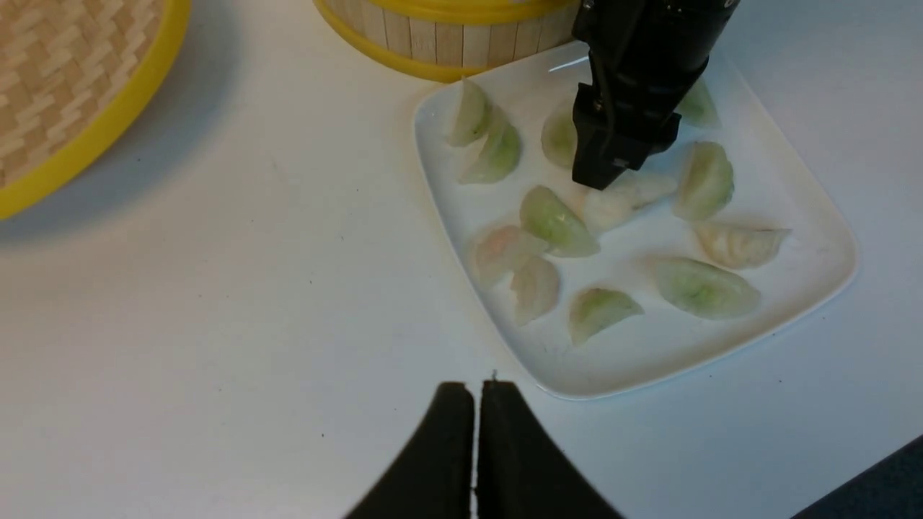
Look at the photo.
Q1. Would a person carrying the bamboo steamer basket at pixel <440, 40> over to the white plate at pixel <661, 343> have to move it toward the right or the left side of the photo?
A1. right

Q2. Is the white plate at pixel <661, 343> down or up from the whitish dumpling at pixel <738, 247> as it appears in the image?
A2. down

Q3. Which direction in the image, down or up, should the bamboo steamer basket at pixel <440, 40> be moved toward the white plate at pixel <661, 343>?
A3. down

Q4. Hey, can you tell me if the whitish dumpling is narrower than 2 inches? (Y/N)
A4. Y

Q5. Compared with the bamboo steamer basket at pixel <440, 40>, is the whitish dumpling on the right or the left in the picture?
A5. right

